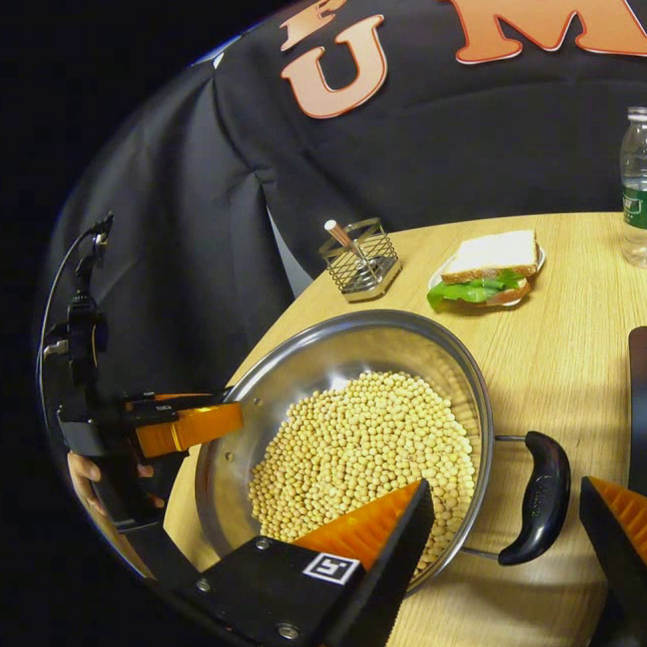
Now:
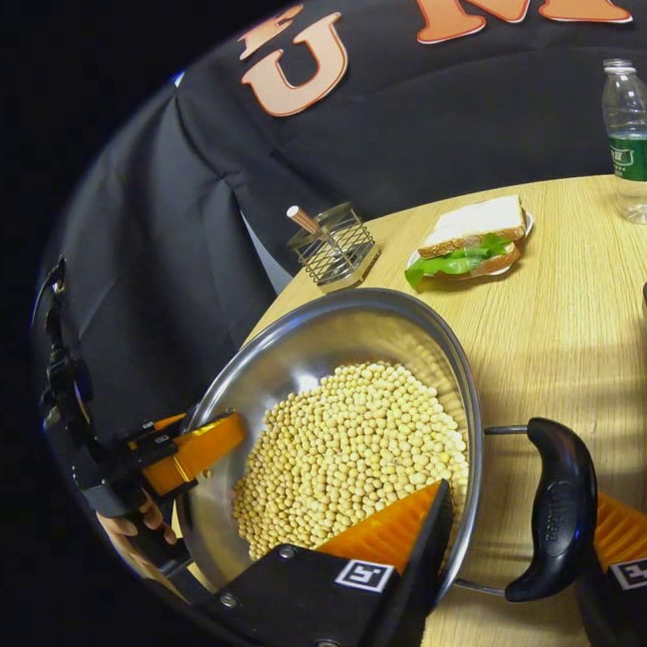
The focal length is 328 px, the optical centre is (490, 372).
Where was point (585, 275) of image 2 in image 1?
[586, 313]
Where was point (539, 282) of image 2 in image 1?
[544, 315]
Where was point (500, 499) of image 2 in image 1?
[495, 495]
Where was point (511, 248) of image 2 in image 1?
[523, 283]
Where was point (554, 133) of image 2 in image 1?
[575, 168]
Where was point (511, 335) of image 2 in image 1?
[516, 362]
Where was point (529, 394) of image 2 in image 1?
[527, 412]
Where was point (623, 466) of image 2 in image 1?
[596, 476]
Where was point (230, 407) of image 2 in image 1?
[258, 397]
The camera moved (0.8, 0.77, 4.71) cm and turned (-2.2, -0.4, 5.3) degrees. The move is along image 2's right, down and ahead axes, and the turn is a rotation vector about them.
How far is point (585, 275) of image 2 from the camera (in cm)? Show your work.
Same point in image 1: (586, 313)
Lens distortion: too large to triangulate
Estimated depth ≈ 27.4 cm
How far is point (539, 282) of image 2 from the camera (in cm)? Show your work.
Same point in image 1: (544, 315)
Lens distortion: too large to triangulate
Estimated depth ≈ 28.8 cm
